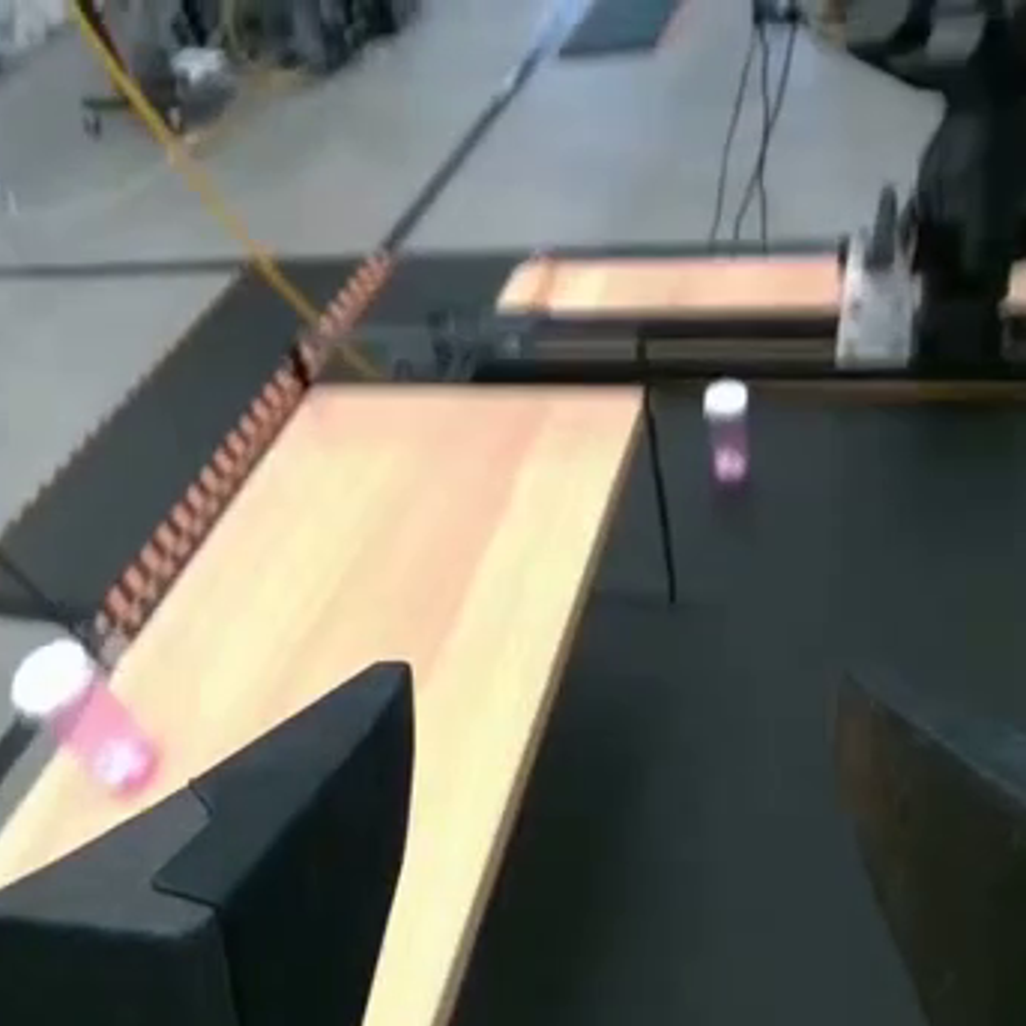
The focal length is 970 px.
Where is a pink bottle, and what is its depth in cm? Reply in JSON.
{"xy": [61, 686], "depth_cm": 33.5}
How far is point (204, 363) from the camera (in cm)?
259.9
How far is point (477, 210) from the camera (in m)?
2.917
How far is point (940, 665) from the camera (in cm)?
51.5
